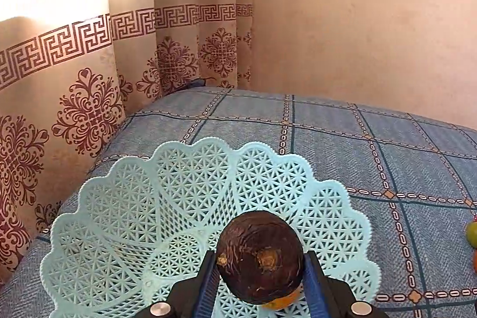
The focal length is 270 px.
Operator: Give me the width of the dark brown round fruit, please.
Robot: 38 millimeters
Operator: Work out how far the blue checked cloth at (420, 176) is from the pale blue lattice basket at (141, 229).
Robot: 327 millimeters
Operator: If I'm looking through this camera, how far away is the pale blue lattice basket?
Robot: 208 millimeters
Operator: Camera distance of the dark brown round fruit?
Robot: 108 millimeters
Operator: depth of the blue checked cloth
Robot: 305 millimeters
